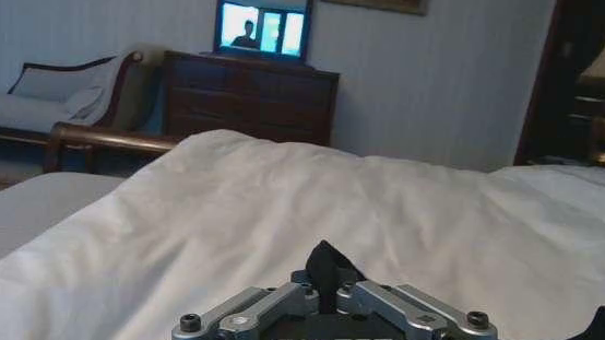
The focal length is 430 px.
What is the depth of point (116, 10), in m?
3.178
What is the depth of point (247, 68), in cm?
281.5
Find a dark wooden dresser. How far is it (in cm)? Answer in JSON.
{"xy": [279, 102], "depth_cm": 286.8}
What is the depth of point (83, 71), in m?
3.148
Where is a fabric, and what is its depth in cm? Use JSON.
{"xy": [58, 333], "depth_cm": 36.8}
